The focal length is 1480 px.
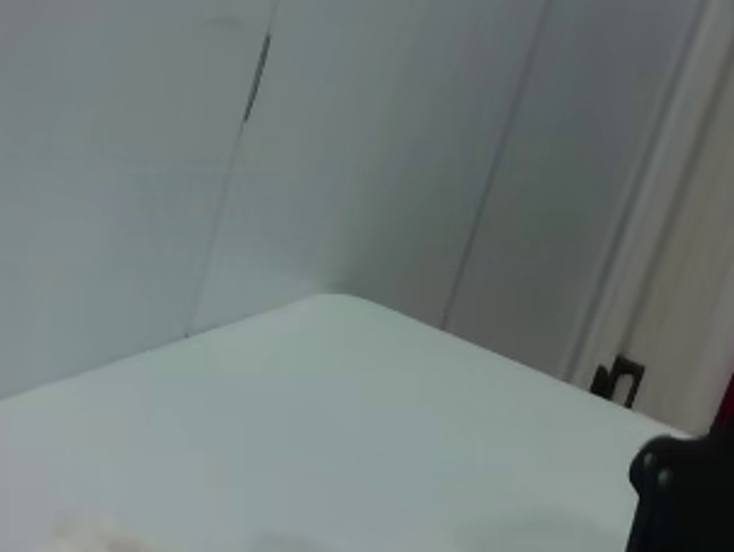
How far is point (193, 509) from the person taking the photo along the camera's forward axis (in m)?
0.57

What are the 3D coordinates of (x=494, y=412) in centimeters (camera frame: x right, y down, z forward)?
(6.7, 7.1, 78.2)

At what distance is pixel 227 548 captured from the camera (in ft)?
1.80

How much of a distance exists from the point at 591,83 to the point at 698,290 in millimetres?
903

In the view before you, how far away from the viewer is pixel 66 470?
572mm

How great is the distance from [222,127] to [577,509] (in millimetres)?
240

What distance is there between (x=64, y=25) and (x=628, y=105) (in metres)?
0.83

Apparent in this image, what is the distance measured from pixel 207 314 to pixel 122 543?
25.3 centimetres

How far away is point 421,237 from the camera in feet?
3.26

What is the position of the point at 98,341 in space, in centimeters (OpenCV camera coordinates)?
(-12.2, 3.0, 66.9)

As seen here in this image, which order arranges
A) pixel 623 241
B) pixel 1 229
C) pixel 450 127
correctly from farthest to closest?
1. pixel 623 241
2. pixel 450 127
3. pixel 1 229

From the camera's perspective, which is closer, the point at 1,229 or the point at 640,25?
the point at 1,229

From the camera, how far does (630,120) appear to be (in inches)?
52.31

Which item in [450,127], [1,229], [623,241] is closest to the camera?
[1,229]

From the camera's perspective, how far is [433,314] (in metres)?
1.08

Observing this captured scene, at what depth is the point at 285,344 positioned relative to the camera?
791 mm

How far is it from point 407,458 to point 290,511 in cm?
10.3

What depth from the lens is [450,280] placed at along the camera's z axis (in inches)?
42.56

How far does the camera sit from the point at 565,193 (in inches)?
48.91

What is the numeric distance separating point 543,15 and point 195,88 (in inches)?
17.22

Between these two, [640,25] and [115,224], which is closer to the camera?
[115,224]

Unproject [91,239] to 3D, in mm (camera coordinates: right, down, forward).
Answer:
(-118, -16, 627)

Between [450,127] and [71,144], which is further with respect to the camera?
[450,127]
